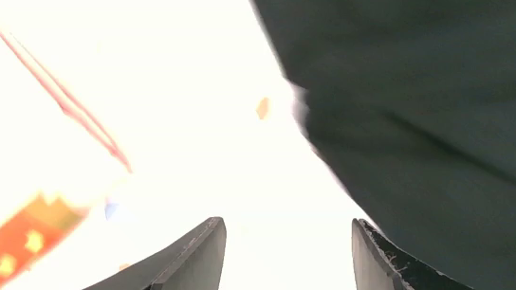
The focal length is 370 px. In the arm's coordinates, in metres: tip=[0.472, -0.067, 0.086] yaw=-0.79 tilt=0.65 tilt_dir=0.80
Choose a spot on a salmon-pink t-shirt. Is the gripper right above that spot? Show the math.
Salmon-pink t-shirt: pixel (25, 243)
Spot straight below the gripper: (293, 181)
Offset right in the image ≈ -0.143 m
Offset up in the image ≈ -0.028 m
Image right, in the arm's axes = (cos(yaw), sin(yaw)) = (cos(-0.79), sin(-0.79)) = (0.704, -0.710)
Image up, in the arm's axes = (-sin(yaw), cos(yaw)) = (0.710, 0.704)
Move = offset right × image right + offset up × image up = -0.143 × (0.704, -0.710) + (-0.028) × (0.710, 0.704) = (-0.121, 0.082) m
Goal = tip + move = (0.472, -0.067) + (-0.121, 0.082) = (0.351, 0.015) m
Distance to move = √((-0.121)² + 0.082²) = 0.146 m
Lined up (within 0.02 m)? 0.146 ≥ 0.02, so no
